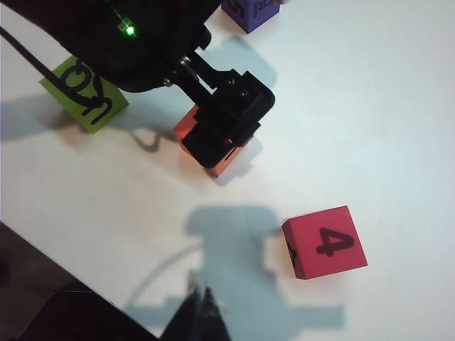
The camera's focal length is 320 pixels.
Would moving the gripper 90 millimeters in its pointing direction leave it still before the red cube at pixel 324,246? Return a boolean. true
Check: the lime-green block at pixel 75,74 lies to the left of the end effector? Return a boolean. true
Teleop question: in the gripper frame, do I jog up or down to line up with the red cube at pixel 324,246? Move down.
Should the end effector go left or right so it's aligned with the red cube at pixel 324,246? The red cube at pixel 324,246? right.
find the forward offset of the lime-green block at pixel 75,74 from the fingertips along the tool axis About 25.1 centimeters.
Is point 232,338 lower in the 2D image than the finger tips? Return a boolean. True.
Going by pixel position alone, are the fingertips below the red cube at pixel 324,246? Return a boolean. True.
